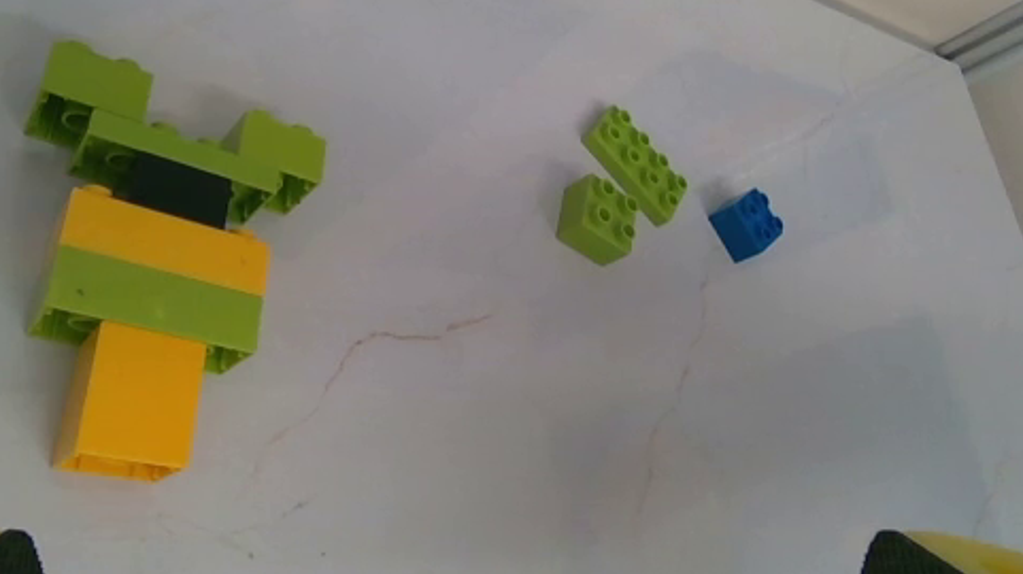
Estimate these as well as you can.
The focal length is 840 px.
Carrying the black brick @ (x=175, y=196) to the blue brick @ (x=745, y=222) means a horizontal move to the right in the frame.
If the robot picked up the orange brick @ (x=132, y=400), it would carry it to the blue brick @ (x=745, y=222) by moving it to the right in the frame.
Carrying the partly built carrot @ (x=156, y=298) to the blue brick @ (x=745, y=222) means a horizontal move to the right in the frame.
Camera depth of the blue brick @ (x=745, y=222) relative to the orange brick @ (x=132, y=400): farther.
Toward the orange brick @ (x=132, y=400), the partly built carrot @ (x=156, y=298) must move in the image in this vertical direction: down.
Camera depth of the blue brick @ (x=745, y=222) relative to the partly built carrot @ (x=156, y=298): farther.
